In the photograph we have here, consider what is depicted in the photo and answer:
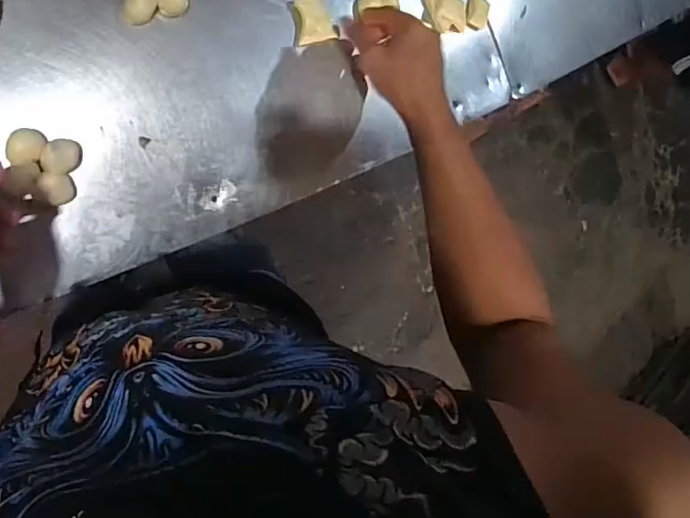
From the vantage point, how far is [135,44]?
0.428 metres

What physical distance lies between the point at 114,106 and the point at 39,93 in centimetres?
7.0

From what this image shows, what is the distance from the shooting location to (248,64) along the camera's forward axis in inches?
18.66

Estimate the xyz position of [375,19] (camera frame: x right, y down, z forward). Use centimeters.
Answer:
(3.6, -21.7, 46.2)

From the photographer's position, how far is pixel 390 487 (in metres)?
0.188

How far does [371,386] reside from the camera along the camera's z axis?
245 millimetres

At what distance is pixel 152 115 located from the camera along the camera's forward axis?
0.442 metres

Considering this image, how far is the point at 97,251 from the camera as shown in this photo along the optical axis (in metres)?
0.436

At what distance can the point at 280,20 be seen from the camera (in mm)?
480

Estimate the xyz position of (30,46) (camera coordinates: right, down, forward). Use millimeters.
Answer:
(-272, -183, 384)

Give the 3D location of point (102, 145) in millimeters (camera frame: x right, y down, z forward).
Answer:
(-209, -96, 422)

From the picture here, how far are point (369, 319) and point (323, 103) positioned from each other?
3.339ft

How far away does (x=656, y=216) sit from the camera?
1.933 meters

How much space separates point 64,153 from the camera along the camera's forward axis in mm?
391
